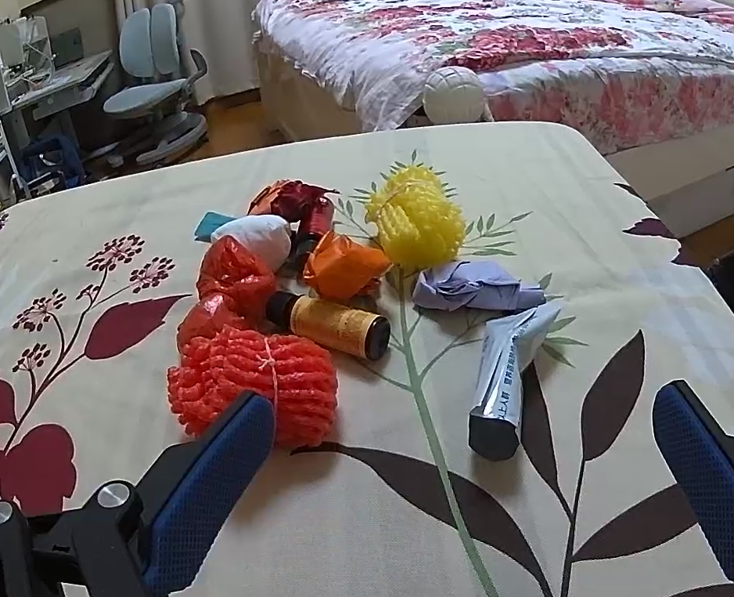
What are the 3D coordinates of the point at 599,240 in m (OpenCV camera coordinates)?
(0.165, -0.040, 0.312)

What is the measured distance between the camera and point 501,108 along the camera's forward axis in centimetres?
72.6

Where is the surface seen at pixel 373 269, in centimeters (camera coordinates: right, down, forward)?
(0.4, -1.6, 26.0)

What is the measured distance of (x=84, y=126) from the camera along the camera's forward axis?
7.947 ft

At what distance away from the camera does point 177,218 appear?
413mm

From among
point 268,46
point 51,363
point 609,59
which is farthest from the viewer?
point 268,46

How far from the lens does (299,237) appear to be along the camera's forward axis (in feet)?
1.059

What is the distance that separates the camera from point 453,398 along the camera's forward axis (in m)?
0.231

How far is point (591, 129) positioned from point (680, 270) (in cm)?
67.1

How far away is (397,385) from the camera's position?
24.2 cm

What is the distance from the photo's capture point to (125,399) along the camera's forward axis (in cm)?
25.6

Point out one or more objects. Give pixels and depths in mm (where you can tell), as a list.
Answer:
- orange foam net (256, 383)
- crumpled lilac tissue (475, 289): 259 mm
- grey squeezed tube (506, 383): 193 mm
- amber bottle (334, 324): 252 mm
- white wad (256, 238): 301 mm
- yellow foam net (416, 218)

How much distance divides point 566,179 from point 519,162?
5.2 cm

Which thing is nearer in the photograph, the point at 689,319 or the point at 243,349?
the point at 243,349

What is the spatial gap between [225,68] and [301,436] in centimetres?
299.3

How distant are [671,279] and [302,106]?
155.9cm

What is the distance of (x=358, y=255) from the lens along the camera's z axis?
255 millimetres
